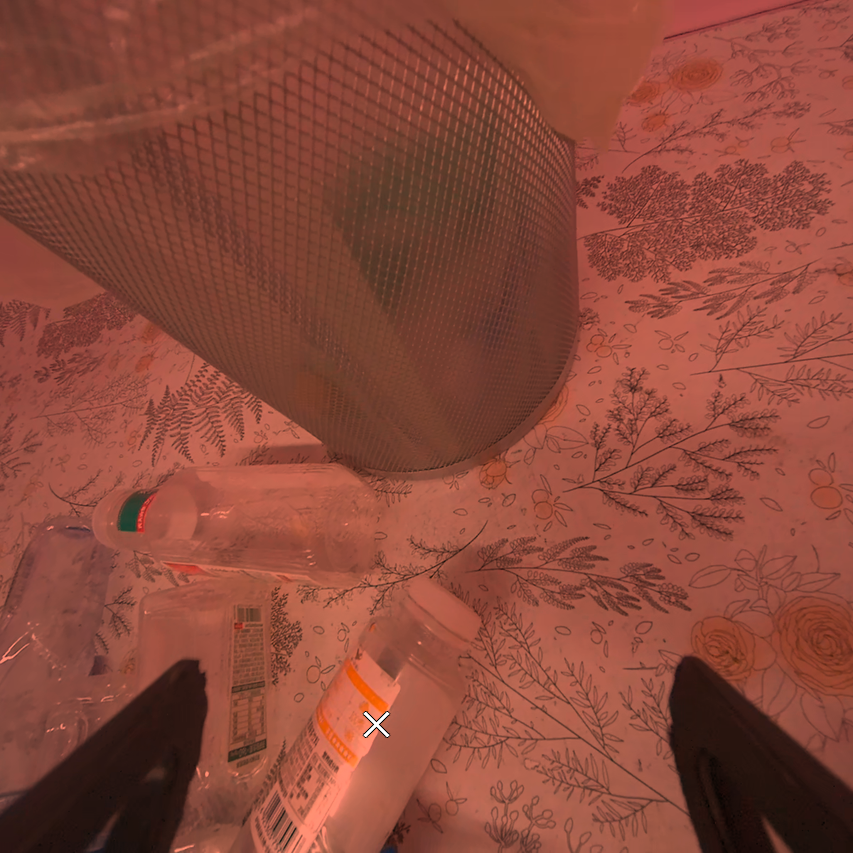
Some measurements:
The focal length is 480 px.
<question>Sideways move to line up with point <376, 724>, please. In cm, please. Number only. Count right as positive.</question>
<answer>-2.9</answer>
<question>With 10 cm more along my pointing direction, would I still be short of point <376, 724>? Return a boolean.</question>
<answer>False</answer>
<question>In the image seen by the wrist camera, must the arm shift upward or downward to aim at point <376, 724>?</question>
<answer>down</answer>
